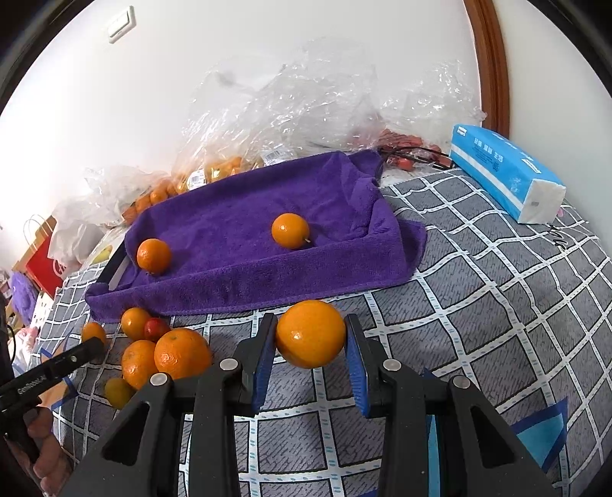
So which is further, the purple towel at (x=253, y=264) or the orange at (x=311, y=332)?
The purple towel.
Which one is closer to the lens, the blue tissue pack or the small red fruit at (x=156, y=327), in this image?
The small red fruit.
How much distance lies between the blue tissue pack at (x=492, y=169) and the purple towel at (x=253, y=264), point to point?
0.264 m.
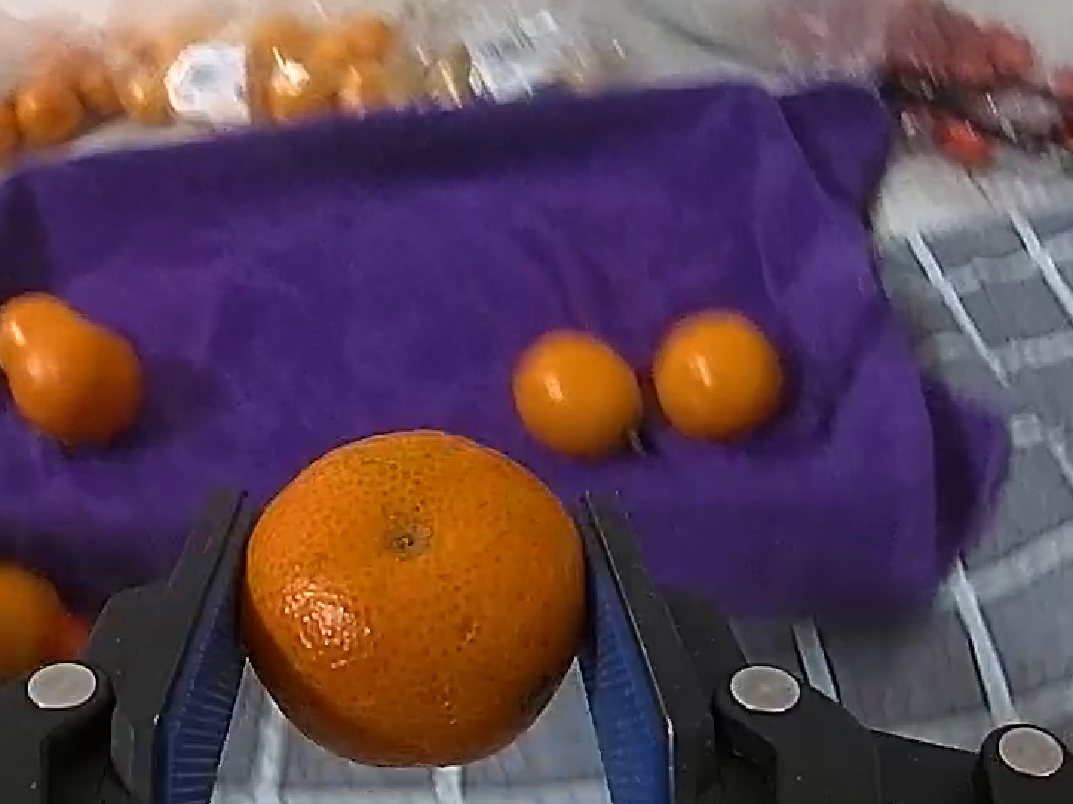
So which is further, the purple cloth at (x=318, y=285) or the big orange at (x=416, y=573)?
The purple cloth.
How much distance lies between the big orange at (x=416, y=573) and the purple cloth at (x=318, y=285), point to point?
0.243 m.
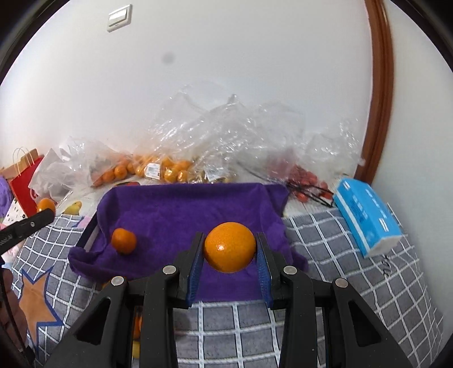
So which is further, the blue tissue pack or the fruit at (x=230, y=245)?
The blue tissue pack.
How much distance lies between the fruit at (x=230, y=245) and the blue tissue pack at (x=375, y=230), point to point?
0.249 m.
